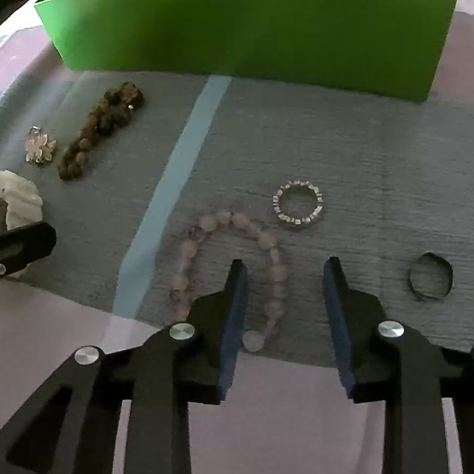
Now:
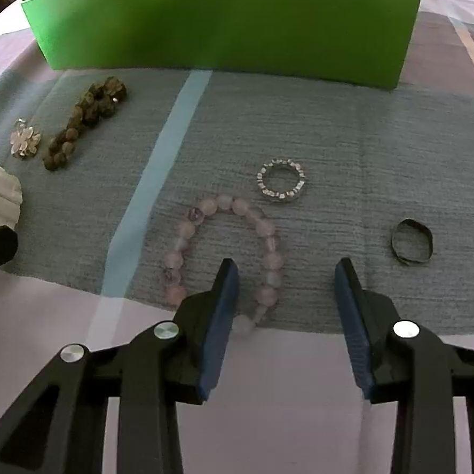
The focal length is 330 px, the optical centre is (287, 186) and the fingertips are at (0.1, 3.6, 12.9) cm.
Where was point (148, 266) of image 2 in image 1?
[158, 289]
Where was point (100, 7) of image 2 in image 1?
[113, 10]
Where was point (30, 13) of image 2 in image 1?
[43, 14]
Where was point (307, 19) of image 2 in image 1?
[331, 26]
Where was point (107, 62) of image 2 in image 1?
[124, 65]
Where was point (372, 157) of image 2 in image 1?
[394, 178]
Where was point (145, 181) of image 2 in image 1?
[158, 198]
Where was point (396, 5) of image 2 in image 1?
[427, 12]
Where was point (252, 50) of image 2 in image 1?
[273, 57]
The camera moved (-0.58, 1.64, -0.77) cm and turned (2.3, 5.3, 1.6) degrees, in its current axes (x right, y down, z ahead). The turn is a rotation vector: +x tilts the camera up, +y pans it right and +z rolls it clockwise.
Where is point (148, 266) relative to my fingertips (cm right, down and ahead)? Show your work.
Match in image 1: (158, 289)
Lens distortion: significant, but it mostly cancels in the depth
With the camera's turn undone = (158, 289) rotated by (-2.3, -5.3, -1.6) degrees = (123, 313)
Parallax in y = 313 - 266 = 47 px
Pixels from centre = 313 - 186 = 127 px
Depth = (focal length · move down - pixels from centre · move ahead) / parallax = (330 · 1.64 - 127 · (-0.77)) / 47 = (541.2 - (-97.79)) / 47 = 638.99 / 47 = 13.6 cm
Right of the camera ≈ -6.3 cm
Down from the camera ≈ 3.6 cm
From the fingertips = (right, down, depth) - fingertips = (-6.3, 3.6, 13.6) - (0.1, 3.6, 12.9) = (-6.4, 0.0, 0.7) cm
Between the fingers? no
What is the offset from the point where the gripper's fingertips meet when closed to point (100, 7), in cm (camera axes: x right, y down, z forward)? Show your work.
Match in image 1: (113, 10)
Lens distortion: too large to triangulate
Estimated depth ≈ 16.3 cm
Right of the camera ≈ -12.0 cm
Down from the camera ≈ -11.5 cm
From the fingertips = (right, down, depth) - fingertips = (-12.0, -11.5, 16.3) - (0.1, 3.6, 12.9) = (-12.1, -15.1, 3.4) cm
Between the fingers? no
